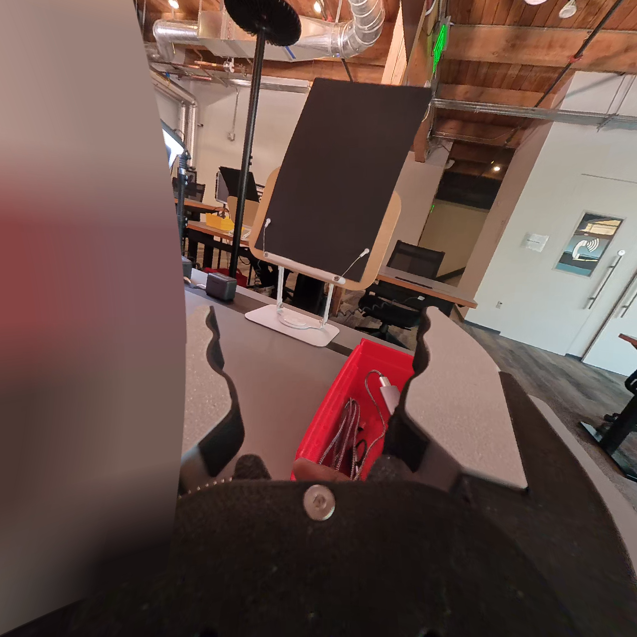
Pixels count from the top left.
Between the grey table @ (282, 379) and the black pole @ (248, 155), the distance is 165.3 centimeters.
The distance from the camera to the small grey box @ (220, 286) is 72.9 centimeters.
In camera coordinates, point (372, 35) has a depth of 246.0 centimeters.
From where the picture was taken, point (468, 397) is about 7.6 centimeters away.
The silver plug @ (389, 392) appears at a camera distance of 31.4 centimeters.
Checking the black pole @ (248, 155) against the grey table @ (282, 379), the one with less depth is the grey table.
